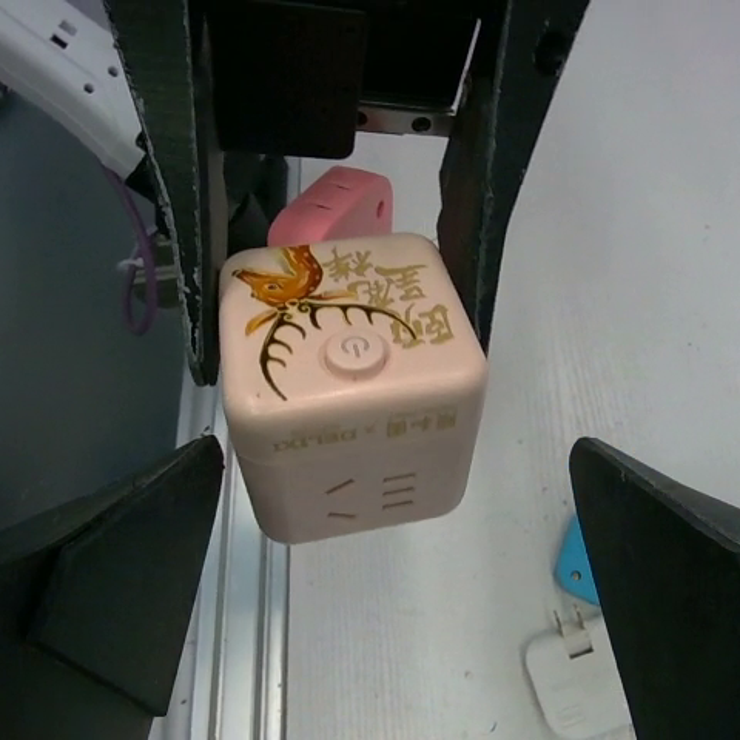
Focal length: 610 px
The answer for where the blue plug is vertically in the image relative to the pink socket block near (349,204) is down.
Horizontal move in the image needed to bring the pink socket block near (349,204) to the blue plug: right.
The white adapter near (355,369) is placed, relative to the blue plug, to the left in this shot.
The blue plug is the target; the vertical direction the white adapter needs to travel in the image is down.
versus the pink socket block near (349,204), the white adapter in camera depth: closer
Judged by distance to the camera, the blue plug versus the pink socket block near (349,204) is farther.
